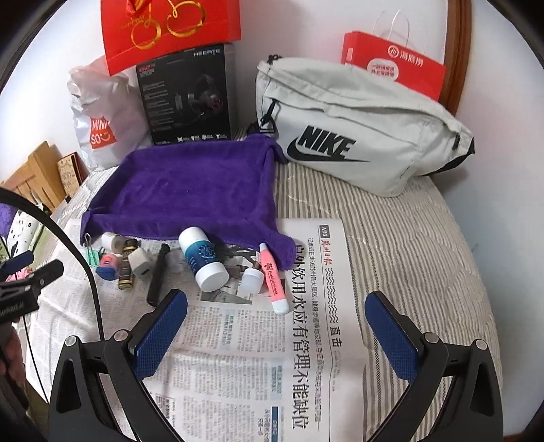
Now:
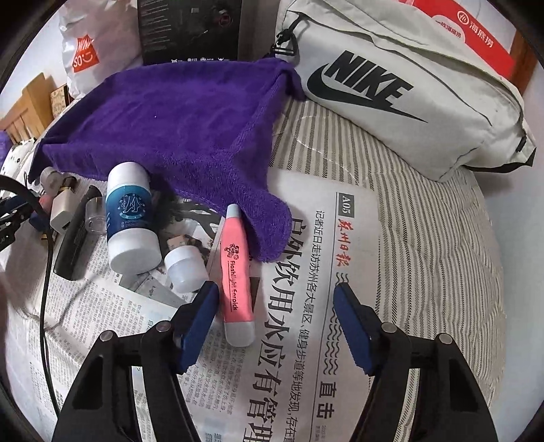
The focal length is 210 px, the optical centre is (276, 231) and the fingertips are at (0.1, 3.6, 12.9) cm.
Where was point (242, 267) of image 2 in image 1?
[275, 273]
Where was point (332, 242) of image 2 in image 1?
[320, 253]
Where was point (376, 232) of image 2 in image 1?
[345, 242]
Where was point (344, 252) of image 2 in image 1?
[328, 257]
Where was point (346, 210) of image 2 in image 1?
[325, 234]
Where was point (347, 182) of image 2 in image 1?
[324, 217]
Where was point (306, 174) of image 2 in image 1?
[298, 219]
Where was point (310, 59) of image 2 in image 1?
[286, 134]
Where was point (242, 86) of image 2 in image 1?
[243, 160]
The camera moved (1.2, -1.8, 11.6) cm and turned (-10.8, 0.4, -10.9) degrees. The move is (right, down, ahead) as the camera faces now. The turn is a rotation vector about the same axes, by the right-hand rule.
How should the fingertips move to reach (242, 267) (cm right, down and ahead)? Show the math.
Match in image 1: (275, 273)
Lens distortion: small
Without the rotation = (275, 273) rotated by (10.8, -0.4, 10.9) degrees = (270, 232)
Parallax in y = 232 - 267 = -35 px
Pixels from centre = 232 - 231 = 1 px
Depth = (focal length * move down - pixels from centre * move ahead) / parallax = (210 * (-1.8) - 1 * 11.6) / (-35) = (-378 - 11.6) / (-35) = -389.6 / (-35) = 11.1 cm
Right of the camera = (x - centre x) * depth / focal length = (242 - 276) * 11.1 / 210 = -1.8 cm
Down from the camera = (y - centre y) * depth / focal length = (267 - 231) * 11.1 / 210 = 1.9 cm
Offset = (right, down, depth) - fingertips = (-1.8, 1.9, 11.1) - (0.1, 3.6, 12.9) = (-1.9, -1.7, -1.8) cm
Would the fingertips close on that exact spot? no
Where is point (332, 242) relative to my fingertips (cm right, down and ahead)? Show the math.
Match in image 1: (320, 253)
Lens distortion: too large to triangulate
Depth ≈ 14.0 cm
Right of the camera ≈ 3.9 cm
Down from the camera ≈ 0.8 cm
Offset = (right, down, depth) - fingertips = (3.9, 0.8, 14.0) - (0.1, 3.6, 12.9) = (3.8, -2.8, 1.1) cm
Would the fingertips close on that exact spot? no
